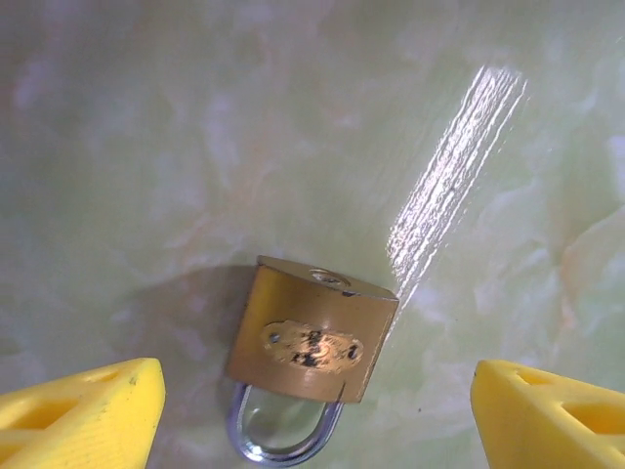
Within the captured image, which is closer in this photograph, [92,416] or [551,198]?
[92,416]

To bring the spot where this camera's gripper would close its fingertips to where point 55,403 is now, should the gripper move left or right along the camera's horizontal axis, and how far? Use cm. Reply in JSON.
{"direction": "left", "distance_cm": 4.9}

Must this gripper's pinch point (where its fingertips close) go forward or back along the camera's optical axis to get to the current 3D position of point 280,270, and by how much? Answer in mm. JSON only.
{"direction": "forward", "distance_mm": 20}

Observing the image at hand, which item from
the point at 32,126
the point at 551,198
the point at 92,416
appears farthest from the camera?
the point at 551,198

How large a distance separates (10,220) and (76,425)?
0.084 metres

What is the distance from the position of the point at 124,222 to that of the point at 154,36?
5.6 cm

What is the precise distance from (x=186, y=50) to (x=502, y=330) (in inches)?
5.81

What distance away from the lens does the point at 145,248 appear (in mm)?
124

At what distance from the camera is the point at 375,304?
0.120m

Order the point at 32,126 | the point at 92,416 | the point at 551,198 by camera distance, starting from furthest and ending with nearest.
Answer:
the point at 551,198
the point at 32,126
the point at 92,416

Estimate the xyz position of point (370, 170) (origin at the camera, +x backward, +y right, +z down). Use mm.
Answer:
(-127, 19, -21)

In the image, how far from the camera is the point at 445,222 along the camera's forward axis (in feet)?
0.441

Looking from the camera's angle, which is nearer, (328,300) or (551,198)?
(328,300)

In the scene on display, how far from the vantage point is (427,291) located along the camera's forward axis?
5.49 inches

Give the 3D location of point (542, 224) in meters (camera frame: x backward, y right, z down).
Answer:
(-0.139, 0.084, -0.004)

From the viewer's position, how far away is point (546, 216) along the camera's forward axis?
0.139 meters

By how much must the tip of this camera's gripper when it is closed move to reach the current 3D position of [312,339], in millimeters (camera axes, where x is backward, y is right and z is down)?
(-23, -1, 3)

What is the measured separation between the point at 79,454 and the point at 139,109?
91mm

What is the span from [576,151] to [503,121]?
31 millimetres

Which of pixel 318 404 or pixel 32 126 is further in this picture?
pixel 318 404

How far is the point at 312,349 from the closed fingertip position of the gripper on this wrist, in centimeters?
2.4

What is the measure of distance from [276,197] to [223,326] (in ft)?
0.159

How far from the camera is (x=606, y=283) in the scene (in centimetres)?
14.8

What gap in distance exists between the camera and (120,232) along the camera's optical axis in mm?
122

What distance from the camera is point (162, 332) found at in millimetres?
130

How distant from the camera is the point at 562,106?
0.131 meters

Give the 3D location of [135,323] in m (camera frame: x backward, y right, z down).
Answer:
(-0.129, -0.060, 0.030)
